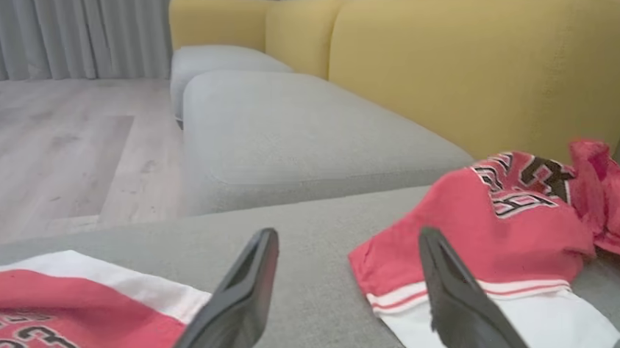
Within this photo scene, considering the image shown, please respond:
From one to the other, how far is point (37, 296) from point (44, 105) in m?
2.614

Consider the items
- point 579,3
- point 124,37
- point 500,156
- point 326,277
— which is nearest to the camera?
point 326,277

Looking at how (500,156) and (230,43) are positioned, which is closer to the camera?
(500,156)

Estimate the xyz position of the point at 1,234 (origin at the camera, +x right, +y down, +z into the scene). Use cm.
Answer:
(-82.7, 16.4, 100.2)

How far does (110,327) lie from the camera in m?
0.212

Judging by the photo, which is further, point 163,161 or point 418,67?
point 163,161

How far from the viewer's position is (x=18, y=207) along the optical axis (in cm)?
115.3

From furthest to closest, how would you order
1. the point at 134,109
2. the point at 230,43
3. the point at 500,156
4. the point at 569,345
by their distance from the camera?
the point at 230,43
the point at 134,109
the point at 500,156
the point at 569,345

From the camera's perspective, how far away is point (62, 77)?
3.170 m

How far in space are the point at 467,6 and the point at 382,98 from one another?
15.64 inches

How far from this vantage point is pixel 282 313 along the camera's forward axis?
23.8cm

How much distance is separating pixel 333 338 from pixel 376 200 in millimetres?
224

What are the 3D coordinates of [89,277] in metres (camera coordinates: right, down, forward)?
(-0.132, 0.062, 0.220)

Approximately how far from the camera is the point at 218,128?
77.0 cm

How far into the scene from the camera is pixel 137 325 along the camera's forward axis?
22.1 cm

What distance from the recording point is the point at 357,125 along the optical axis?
0.780m

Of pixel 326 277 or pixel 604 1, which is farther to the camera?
pixel 604 1

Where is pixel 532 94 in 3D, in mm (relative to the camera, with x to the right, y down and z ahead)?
(426, -155, 660)

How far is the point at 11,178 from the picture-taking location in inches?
52.89

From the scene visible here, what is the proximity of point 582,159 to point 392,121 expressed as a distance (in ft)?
1.912

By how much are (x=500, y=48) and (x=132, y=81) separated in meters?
3.067

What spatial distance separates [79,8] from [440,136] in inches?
127.96

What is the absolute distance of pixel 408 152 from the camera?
0.683m
